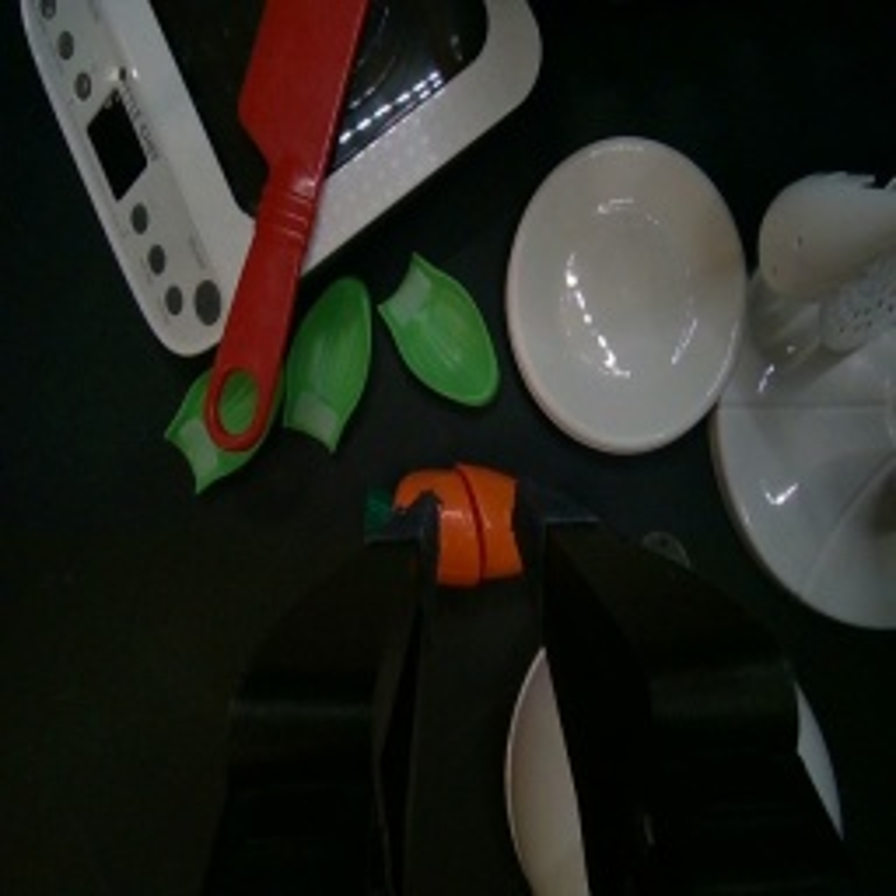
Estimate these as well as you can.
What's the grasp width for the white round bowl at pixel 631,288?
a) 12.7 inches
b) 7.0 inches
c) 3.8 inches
c
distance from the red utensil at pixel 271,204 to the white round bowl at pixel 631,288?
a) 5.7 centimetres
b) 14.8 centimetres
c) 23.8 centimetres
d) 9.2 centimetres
b
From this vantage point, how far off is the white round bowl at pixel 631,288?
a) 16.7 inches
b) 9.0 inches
b
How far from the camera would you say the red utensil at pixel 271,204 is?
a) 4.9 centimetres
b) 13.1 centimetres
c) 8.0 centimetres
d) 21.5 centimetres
d
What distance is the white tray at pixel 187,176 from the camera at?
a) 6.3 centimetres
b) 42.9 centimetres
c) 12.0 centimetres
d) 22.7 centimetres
d
